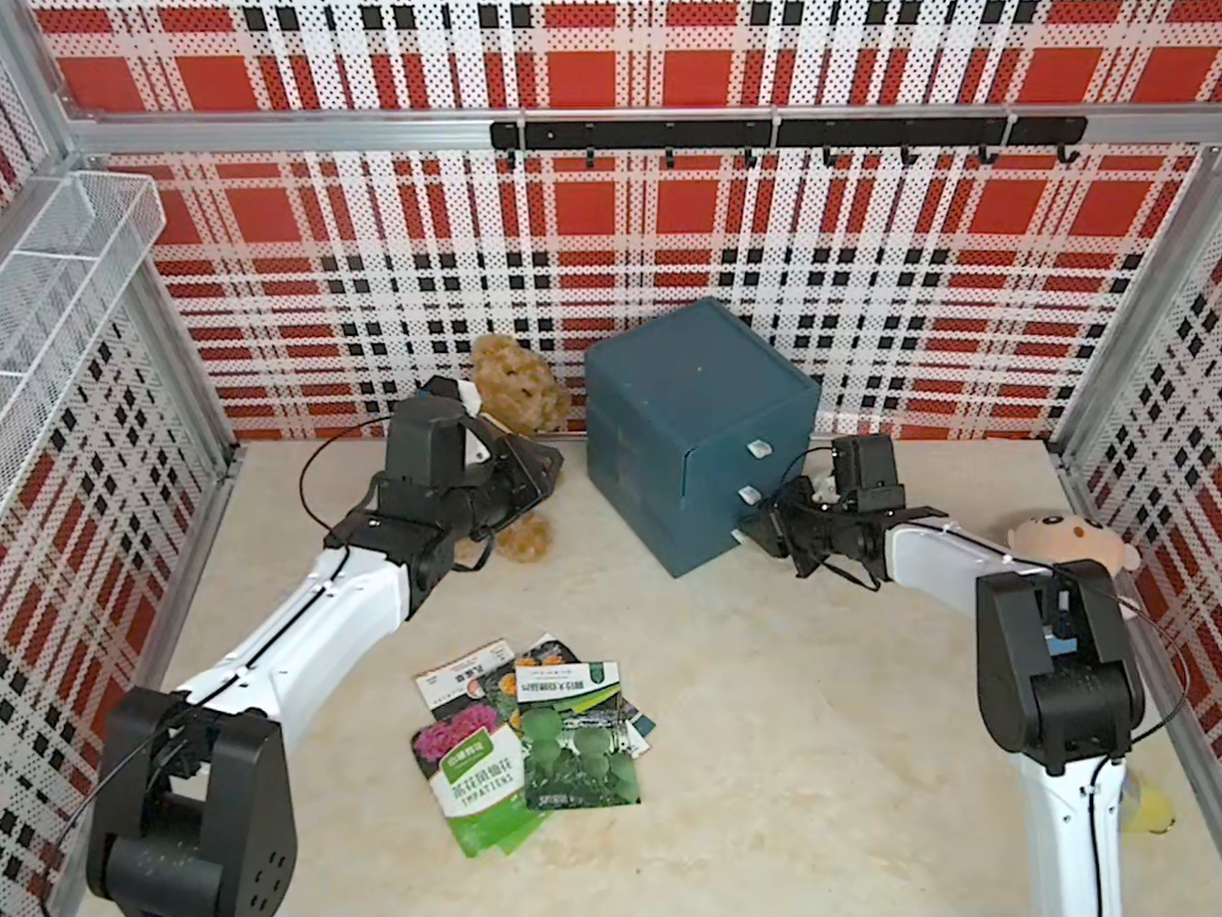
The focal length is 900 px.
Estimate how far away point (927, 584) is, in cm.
77.3
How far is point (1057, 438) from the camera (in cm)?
126.9
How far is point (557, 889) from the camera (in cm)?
86.0
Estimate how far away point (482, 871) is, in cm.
87.4
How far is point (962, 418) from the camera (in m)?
1.260
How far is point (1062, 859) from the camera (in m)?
0.630
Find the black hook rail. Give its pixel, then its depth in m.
(1066, 134), 0.909 m
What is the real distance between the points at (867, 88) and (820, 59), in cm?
6.1
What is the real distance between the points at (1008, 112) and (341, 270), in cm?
75.1
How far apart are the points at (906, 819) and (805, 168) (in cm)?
69.7
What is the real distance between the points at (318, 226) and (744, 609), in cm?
66.4
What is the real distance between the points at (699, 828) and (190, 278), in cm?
86.4
